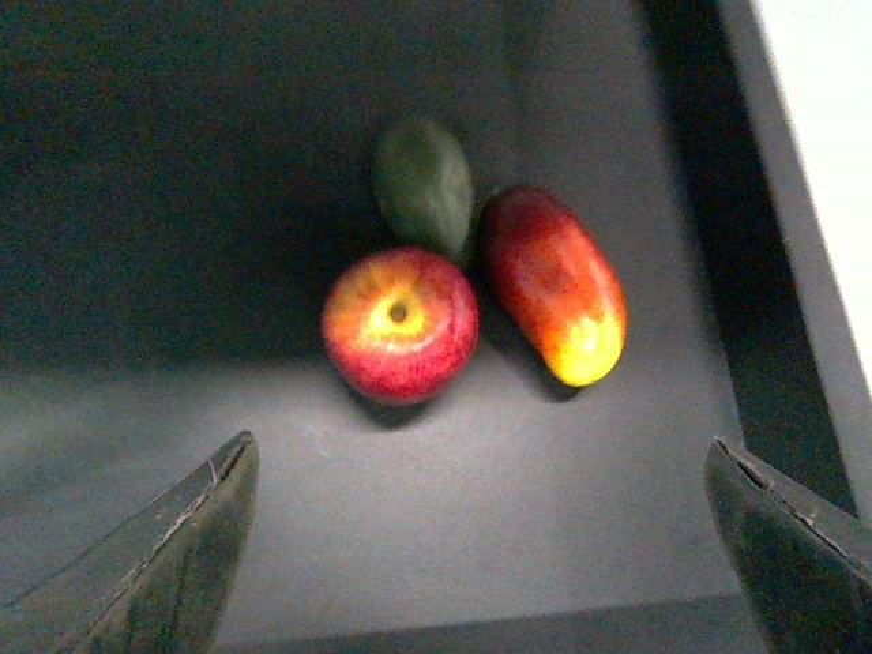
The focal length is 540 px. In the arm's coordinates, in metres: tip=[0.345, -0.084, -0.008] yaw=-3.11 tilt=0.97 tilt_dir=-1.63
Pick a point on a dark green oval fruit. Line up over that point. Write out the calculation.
Dark green oval fruit: at (424, 183)
Going straight down, the gripper lands at: (393, 540)
Offset right in the picture: about 0.004 m
Offset up in the picture: about 0.182 m
Picture right, in the arm's axes = (cos(yaw), sin(yaw)) = (cos(-3.11), sin(-3.11)) = (-1.000, -0.032)
Picture up, in the arm's axes = (-sin(yaw), cos(yaw)) = (0.032, -1.000)
Move = offset right * picture right + offset up * picture up = 0.004 * (-1.000, -0.032) + 0.182 * (0.032, -1.000) = (0.002, -0.182) m
Goal = tip + move = (0.345, -0.084) + (0.002, -0.182) = (0.347, -0.266) m
Distance to move = sqrt(0.002^2 + (-0.182)^2) = 0.182 m
Already lined up (within 0.02 m)? 0.182 >= 0.02, so no
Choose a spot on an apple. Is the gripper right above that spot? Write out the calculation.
Apple: at (399, 323)
Going straight down, the gripper lands at: (393, 540)
Offset right in the picture: about -0.007 m
Offset up in the picture: about 0.092 m
Picture right, in the arm's axes = (cos(yaw), sin(yaw)) = (cos(-3.11), sin(-3.11)) = (-1.000, -0.032)
Picture up, in the arm's axes = (-sin(yaw), cos(yaw)) = (0.032, -1.000)
Move = offset right * picture right + offset up * picture up = -0.007 * (-1.000, -0.032) + 0.092 * (0.032, -1.000) = (0.010, -0.092) m
Goal = tip + move = (0.345, -0.084) + (0.010, -0.092) = (0.355, -0.176) m
Distance to move = sqrt(0.010^2 + (-0.092)^2) = 0.093 m
Lined up (within 0.02 m)? 0.093 >= 0.02, so no
